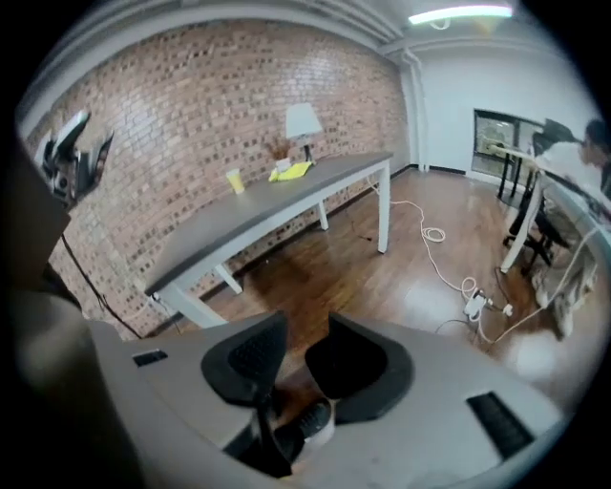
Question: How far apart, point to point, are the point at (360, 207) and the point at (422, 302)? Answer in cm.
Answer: 137.9 centimeters

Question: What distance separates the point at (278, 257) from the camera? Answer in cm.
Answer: 144.6 centimeters

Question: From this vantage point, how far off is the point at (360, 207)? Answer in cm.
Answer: 179.6 centimeters

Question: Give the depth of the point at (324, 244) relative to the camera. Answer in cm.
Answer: 140.9 centimeters

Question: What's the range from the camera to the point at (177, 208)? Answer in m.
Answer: 0.843 meters

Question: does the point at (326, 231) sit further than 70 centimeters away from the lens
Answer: Yes

